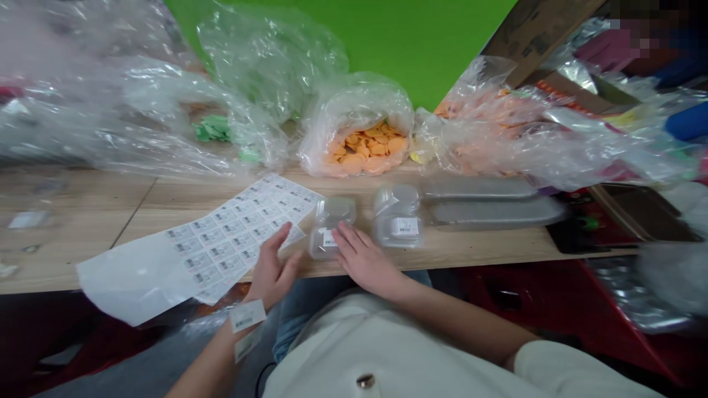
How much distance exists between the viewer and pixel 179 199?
14.49 inches

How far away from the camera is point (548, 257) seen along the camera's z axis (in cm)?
45.2

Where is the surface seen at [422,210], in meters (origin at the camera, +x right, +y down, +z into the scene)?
(0.147, 0.038, 0.398)

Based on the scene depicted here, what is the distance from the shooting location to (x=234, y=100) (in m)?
0.368

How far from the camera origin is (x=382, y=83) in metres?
0.329

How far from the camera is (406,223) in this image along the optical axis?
312 millimetres

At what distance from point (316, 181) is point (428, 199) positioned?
0.916 ft

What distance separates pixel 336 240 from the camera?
303 millimetres

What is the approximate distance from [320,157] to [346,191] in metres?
0.123

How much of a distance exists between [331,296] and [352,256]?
0.632 ft

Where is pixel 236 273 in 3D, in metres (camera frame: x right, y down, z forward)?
(-0.221, 0.183, 0.315)

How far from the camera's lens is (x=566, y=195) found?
51.0cm

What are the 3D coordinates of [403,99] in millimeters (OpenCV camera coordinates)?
(93, -266, 355)

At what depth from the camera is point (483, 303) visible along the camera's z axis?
2.927 feet

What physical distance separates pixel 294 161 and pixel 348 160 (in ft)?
0.470

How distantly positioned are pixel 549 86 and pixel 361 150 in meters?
0.784

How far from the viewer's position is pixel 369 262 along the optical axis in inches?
10.75

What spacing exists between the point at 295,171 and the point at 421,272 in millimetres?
482
